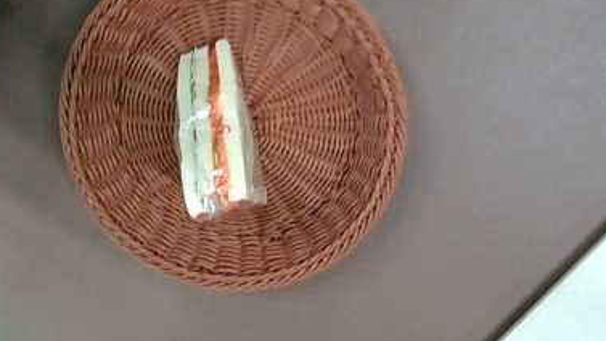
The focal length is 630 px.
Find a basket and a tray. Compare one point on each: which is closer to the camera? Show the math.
Basket: pixel (315, 90), depth ~ 54.1 cm
Tray: pixel (605, 332), depth ~ 60.3 cm
Depths: 54.1 < 60.3
Closer: basket
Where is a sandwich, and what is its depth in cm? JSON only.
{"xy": [216, 124], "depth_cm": 48.8}
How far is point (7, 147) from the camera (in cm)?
60.5
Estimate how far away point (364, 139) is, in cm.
54.6
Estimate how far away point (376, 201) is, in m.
0.53
